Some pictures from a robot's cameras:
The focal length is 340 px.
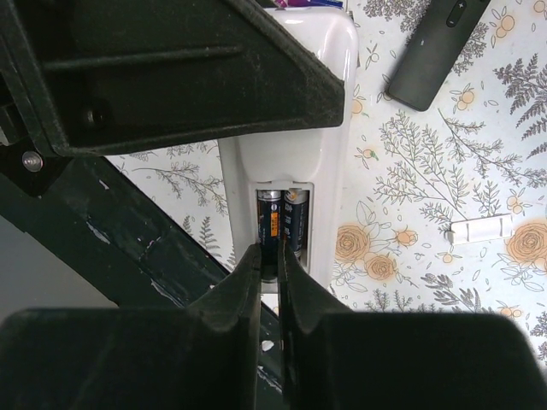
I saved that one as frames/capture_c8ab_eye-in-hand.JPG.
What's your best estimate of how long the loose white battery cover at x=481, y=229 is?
2.2 in
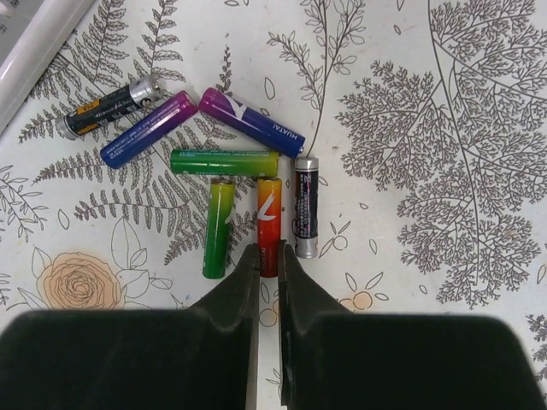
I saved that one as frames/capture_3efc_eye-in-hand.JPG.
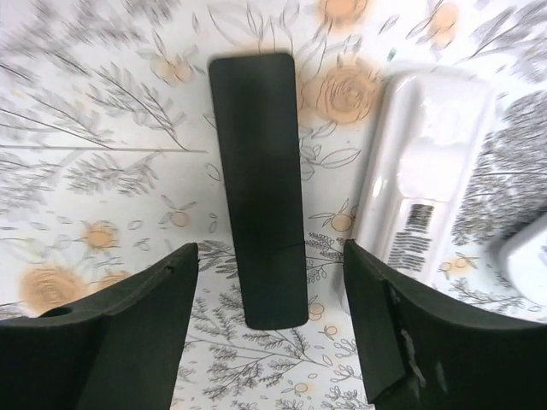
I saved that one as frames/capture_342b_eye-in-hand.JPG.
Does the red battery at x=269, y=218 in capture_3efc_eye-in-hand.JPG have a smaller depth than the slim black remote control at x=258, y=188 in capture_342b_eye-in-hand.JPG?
Yes
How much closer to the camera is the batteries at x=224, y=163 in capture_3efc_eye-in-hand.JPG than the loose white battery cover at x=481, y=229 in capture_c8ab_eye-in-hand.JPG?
7.0 in
